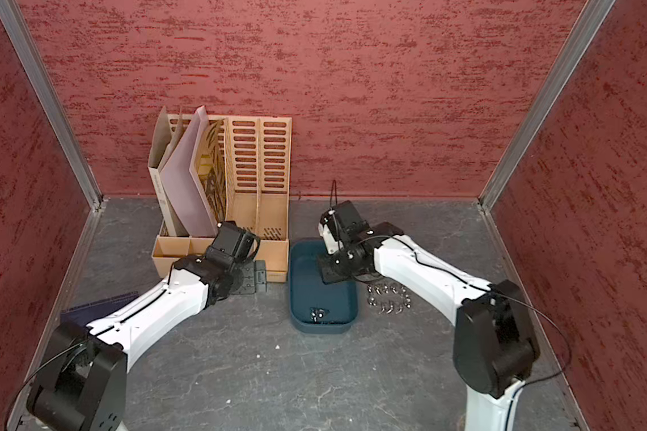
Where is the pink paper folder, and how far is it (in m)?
(192, 207), 1.024 m
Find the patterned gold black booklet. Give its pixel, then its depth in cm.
(211, 169), 102.2 cm
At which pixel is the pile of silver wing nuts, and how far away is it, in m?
(316, 314), 0.978 m
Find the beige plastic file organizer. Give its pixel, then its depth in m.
(242, 165), 1.174 m
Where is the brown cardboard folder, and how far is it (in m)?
(164, 135), 0.985 m
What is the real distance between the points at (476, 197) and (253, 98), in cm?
76.4
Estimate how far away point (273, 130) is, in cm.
108.1
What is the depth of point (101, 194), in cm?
126.2
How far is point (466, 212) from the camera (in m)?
1.210
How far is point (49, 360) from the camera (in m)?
0.441
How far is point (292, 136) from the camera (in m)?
1.086
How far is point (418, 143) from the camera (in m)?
1.122
